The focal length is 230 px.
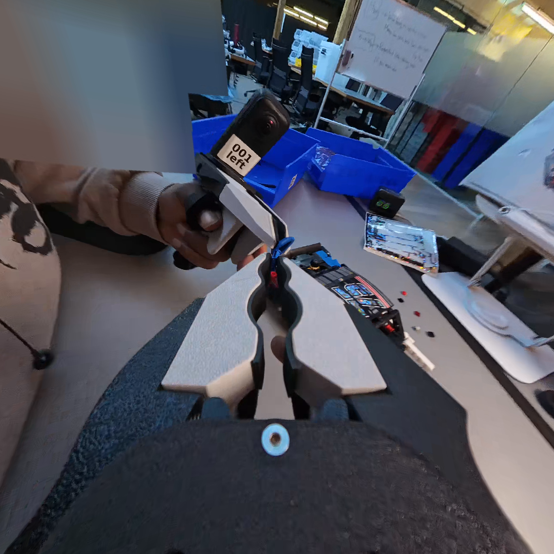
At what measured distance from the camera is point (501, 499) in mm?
228

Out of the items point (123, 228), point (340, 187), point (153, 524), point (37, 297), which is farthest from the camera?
point (340, 187)

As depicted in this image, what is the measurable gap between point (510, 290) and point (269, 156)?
261.1 cm

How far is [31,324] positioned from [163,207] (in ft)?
0.503

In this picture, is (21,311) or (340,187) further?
(340,187)

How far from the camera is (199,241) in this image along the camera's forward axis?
227mm

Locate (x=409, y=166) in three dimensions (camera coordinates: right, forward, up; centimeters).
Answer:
(269.2, 473.0, 225.8)

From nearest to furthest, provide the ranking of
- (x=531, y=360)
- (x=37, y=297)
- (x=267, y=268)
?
(x=267, y=268), (x=37, y=297), (x=531, y=360)

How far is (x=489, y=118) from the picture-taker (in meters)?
3.404

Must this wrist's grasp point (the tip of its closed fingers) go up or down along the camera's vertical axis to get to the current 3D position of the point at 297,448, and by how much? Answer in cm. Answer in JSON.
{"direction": "down", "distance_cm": 5.0}

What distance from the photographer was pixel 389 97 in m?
3.378

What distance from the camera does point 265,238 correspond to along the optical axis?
0.155 metres

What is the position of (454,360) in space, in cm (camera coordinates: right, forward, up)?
(26.1, 34.1, -12.3)

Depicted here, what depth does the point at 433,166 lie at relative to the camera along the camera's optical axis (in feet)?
14.509

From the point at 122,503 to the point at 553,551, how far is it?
1.269ft

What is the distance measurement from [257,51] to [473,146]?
4180 mm

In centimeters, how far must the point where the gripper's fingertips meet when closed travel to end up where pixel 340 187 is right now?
58.6

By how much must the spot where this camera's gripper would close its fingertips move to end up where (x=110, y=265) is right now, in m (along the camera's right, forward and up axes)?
(-0.210, 0.140, 0.000)

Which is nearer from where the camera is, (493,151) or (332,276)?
(332,276)

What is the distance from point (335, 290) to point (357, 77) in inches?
124.09

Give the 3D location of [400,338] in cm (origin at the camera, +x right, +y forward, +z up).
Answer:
(14.5, 27.1, -7.2)

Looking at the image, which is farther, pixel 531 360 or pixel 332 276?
pixel 531 360

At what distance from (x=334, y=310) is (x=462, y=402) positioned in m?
0.329

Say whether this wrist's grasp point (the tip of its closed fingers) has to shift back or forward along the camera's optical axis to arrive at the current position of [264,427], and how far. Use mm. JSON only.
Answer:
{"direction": "back", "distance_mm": 101}

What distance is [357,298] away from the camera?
10.56 inches

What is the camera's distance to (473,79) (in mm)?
3589

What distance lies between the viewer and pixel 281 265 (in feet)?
0.399
